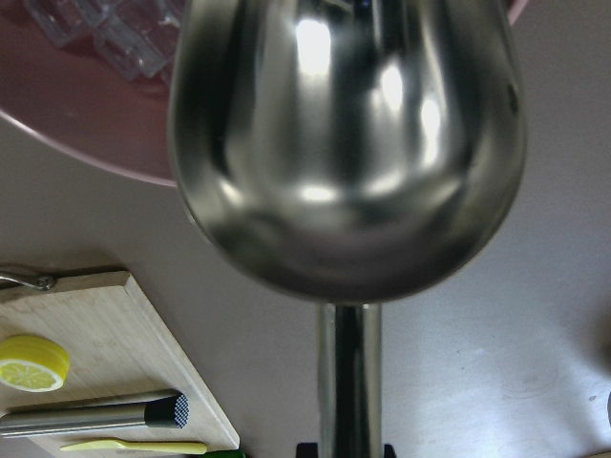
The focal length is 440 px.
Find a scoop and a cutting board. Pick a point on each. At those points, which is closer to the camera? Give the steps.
Scoop: pixel (347, 134), depth: about 12.2 cm
Cutting board: pixel (100, 317), depth: about 36.2 cm
Depths: 12.2 < 36.2
Closer to the camera: scoop
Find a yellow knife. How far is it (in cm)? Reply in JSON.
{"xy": [100, 444], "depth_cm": 52.5}
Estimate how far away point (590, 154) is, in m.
0.28
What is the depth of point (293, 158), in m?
0.12
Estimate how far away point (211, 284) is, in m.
0.36
